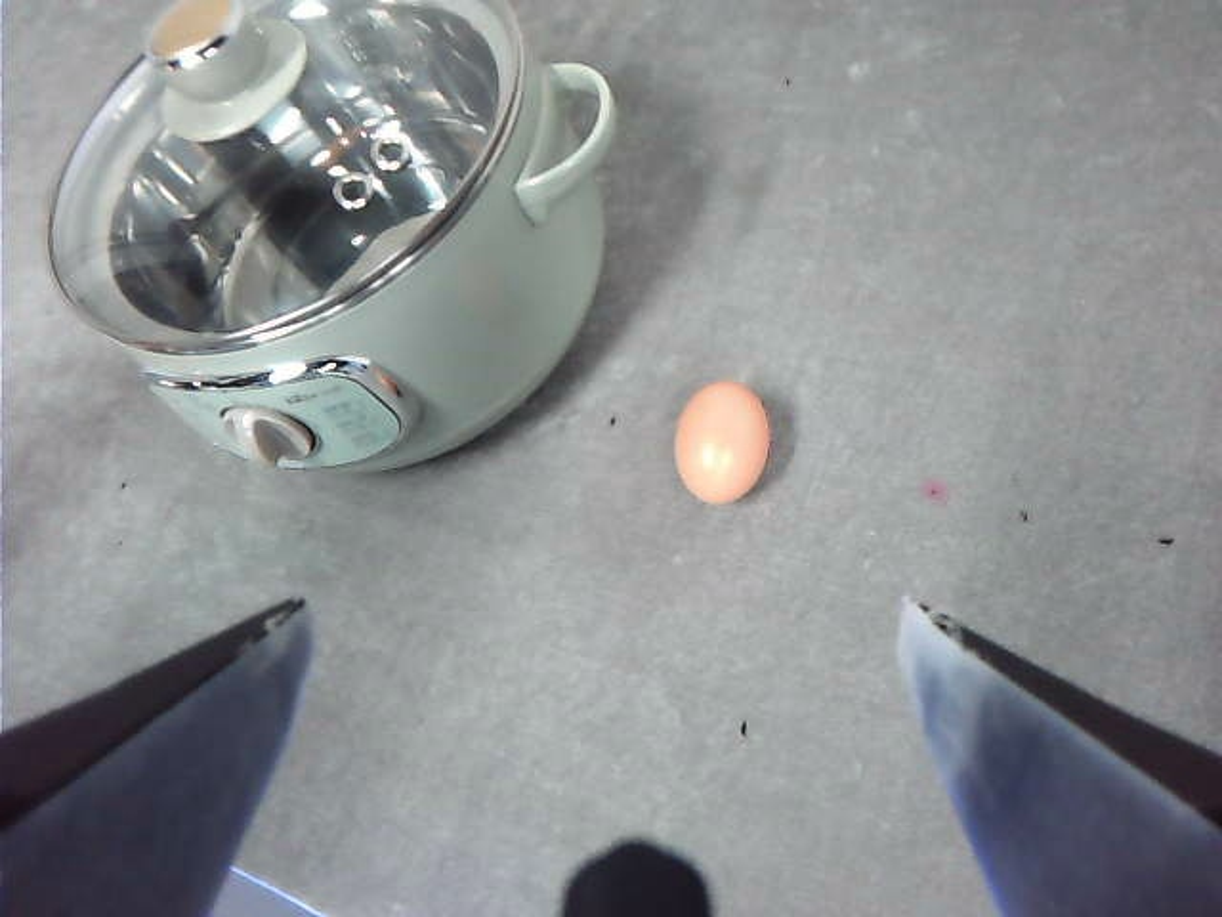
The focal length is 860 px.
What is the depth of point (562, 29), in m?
0.577
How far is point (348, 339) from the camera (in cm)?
34.7
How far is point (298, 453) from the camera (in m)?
0.391
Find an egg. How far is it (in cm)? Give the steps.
Pixel: (724, 442)
Edges: (723, 381), (723, 503)
Size in the image = 503 - 381 = 122 px
True size: about 5.6 cm
Distance from the camera = focal length * true size / size in the image = 860 * 5.6 / 122 = 39.5 cm
